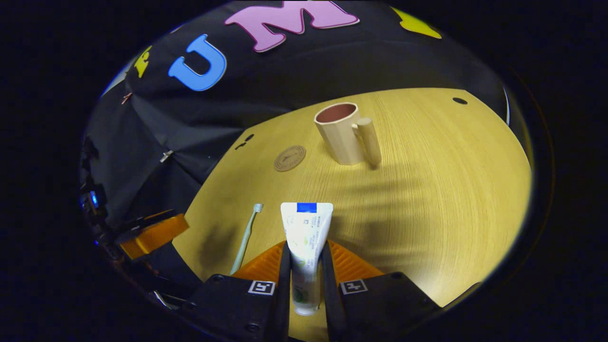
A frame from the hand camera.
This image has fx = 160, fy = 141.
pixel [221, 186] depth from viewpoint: 45.8 cm
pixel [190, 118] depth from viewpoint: 63.7 cm
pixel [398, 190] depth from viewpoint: 18.3 cm
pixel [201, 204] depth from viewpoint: 46.1 cm
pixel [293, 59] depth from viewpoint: 37.2 cm
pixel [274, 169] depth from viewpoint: 36.8 cm
